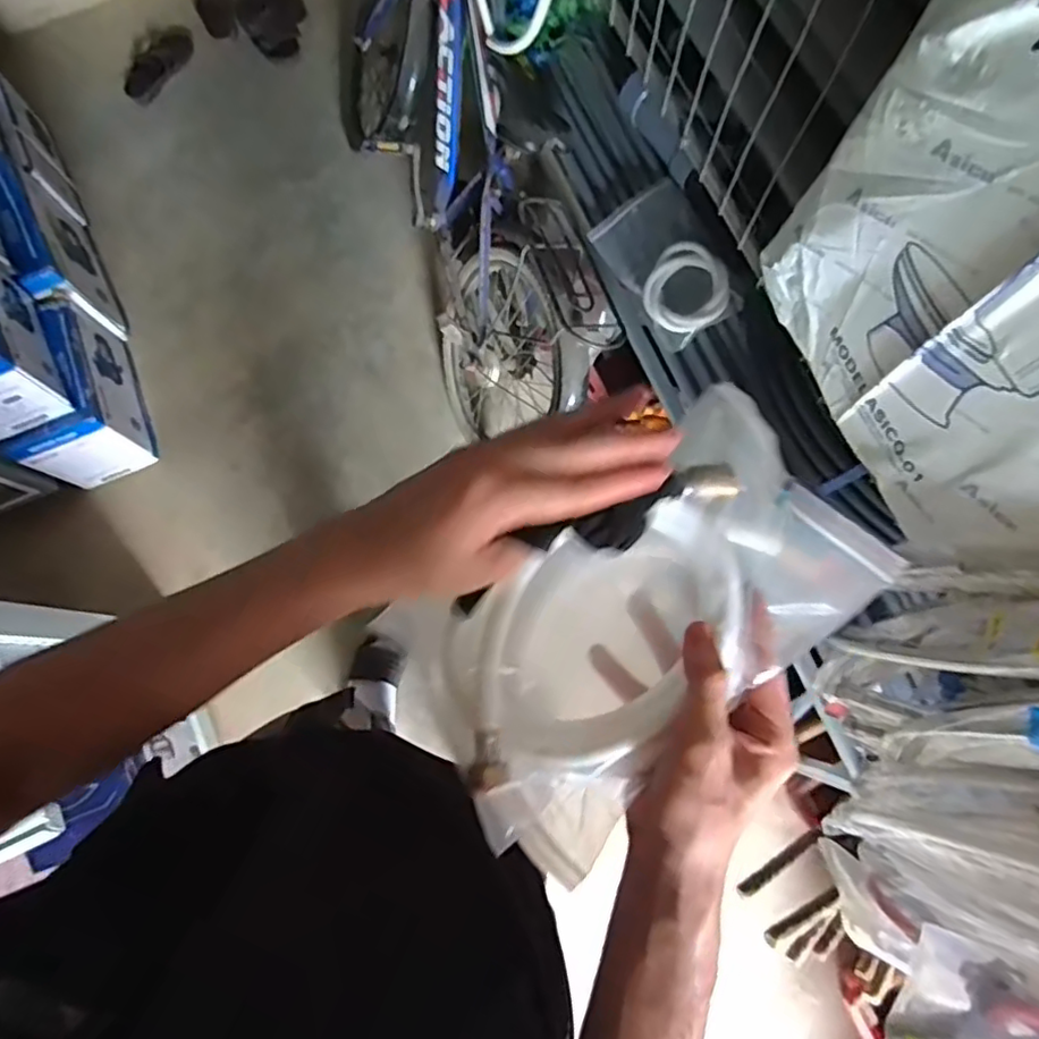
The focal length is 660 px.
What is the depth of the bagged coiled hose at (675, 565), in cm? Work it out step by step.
Edge pixels: (482, 796), (842, 513)
Physical size ≈ 26.9 cm
Apparent size = √((842 − 482)² + (796 − 513)²) = 458 px
Depth = focal length × physical size / apparent size = 660 × 26.9 / 458 = 38.8 cm
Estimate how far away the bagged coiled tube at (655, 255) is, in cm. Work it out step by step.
Edge pixels: (626, 201), (711, 326)
Physical size ≈ 26.1 cm
Apparent size = √((711 − 626)² + (326 − 201)²) = 151 px
Depth = focal length × physical size / apparent size = 660 × 26.1 / 151 = 114.1 cm
